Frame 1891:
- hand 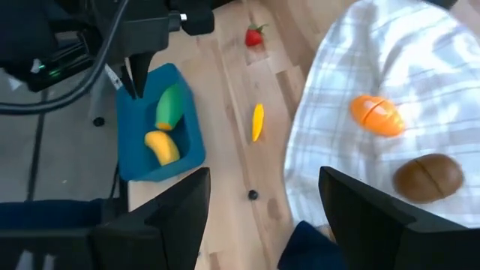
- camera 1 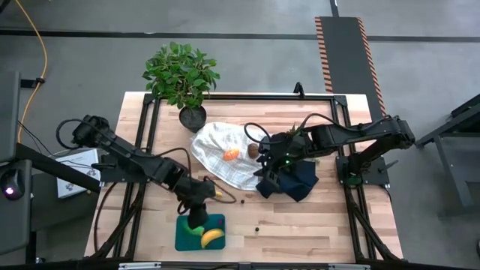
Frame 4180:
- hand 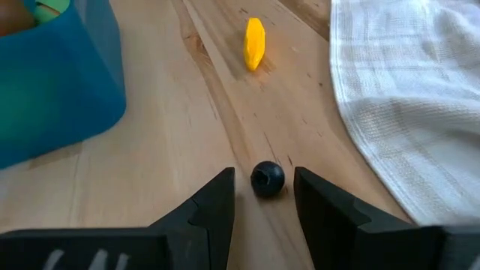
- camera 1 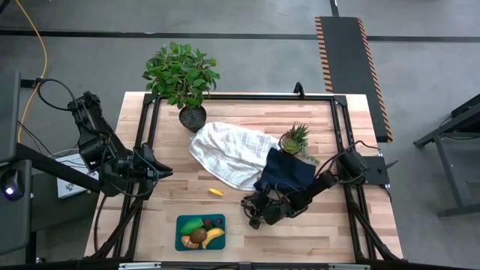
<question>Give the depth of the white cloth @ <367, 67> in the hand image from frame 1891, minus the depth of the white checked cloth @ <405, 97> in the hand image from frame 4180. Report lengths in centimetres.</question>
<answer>25.4 cm</answer>
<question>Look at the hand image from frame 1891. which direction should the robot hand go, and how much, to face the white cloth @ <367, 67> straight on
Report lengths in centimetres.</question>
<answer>right 18.1 cm / up 2.1 cm</answer>
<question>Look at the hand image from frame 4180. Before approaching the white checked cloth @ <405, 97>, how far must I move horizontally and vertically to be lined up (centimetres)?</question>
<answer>right 7.2 cm / up 3.0 cm</answer>
